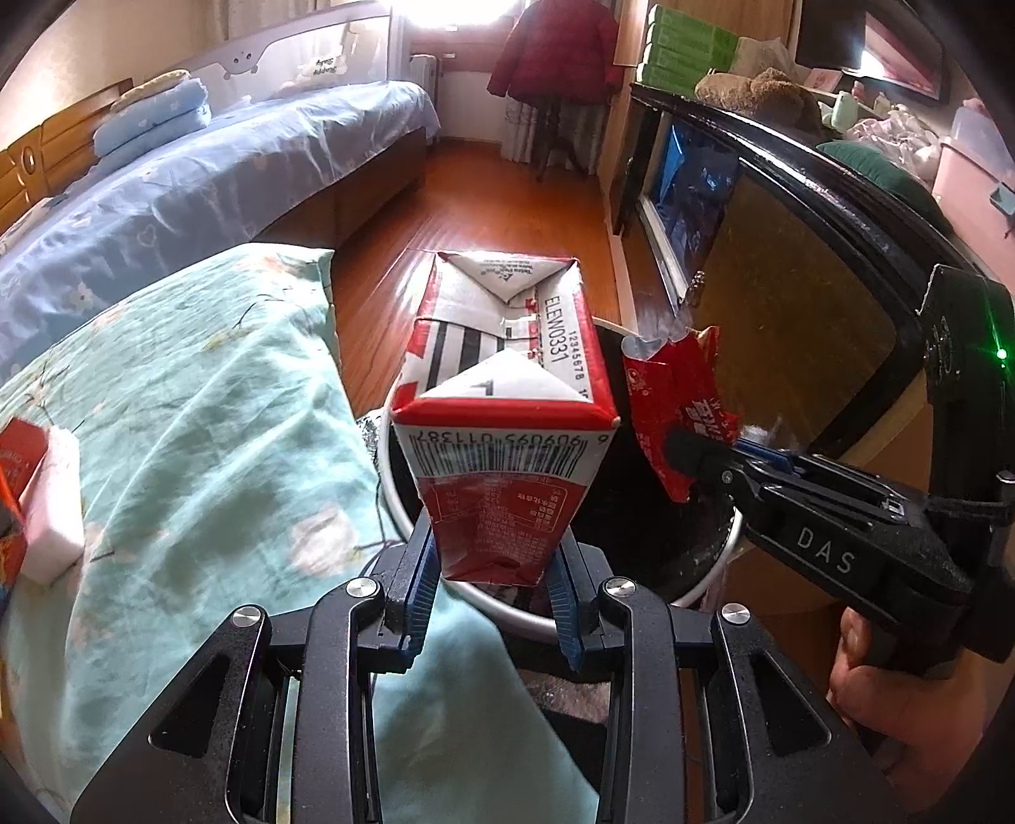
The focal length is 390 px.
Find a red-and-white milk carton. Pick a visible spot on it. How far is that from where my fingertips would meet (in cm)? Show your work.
Where the fingertips would meet: pixel (488, 519), depth ≈ 13.1 cm
Red-and-white milk carton: pixel (505, 419), depth ≈ 5.7 cm
Forward = object depth − fingertip depth = 5.7 − 13.1 = -7.4 cm
Right of the fingertips ≈ 0.3 cm
Down from the fingertips ≈ -3.4 cm
Total distance = √(forward² + right² + down²) = √((-7.4)² + 0.3² + (-3.4)²) = 8.1 cm
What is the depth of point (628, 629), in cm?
6.4
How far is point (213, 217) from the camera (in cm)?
48.8
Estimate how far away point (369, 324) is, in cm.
91.6
